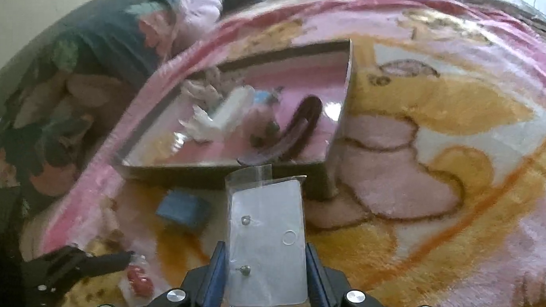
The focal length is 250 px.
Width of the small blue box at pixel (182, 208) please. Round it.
3 cm.
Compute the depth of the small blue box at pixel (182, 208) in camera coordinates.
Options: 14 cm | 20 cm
20 cm
